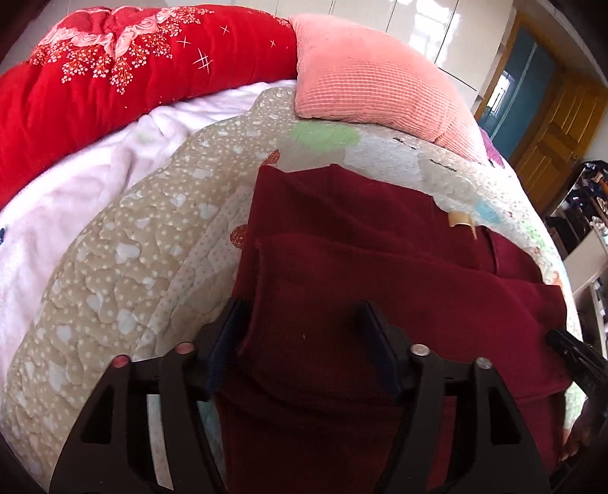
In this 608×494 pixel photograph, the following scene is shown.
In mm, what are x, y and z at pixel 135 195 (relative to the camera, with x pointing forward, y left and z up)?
(149, 132, 42)

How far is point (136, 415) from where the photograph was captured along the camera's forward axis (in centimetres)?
4.6

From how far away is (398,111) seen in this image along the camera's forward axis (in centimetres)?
29.0

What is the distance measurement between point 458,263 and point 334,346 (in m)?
0.149

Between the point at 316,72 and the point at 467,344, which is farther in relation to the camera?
the point at 316,72

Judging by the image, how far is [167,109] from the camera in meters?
0.246

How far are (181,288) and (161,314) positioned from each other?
0.020 m

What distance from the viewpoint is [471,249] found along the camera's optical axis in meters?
0.187

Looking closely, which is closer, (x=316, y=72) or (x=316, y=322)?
(x=316, y=322)

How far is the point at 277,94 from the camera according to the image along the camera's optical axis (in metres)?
0.321

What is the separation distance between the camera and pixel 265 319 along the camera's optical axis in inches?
3.64

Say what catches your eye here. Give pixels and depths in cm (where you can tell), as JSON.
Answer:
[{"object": "quilted bedspread", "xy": [133, 247], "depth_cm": 12.6}, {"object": "cream neck label", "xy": [462, 219], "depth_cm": 20.3}, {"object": "dark red knit garment", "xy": [380, 266], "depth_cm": 12.8}, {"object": "pink pillow", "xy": [371, 80], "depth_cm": 25.4}, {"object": "white fleece blanket", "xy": [76, 198]}, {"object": "red floral quilt", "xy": [114, 76]}]

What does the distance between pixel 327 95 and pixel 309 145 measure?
90mm

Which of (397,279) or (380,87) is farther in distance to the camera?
(380,87)

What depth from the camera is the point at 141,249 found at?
0.420 ft

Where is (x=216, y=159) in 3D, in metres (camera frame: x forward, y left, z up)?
(0.202, 0.080, 0.085)

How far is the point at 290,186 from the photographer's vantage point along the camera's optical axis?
0.150 metres

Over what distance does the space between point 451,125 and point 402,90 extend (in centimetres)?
12.9
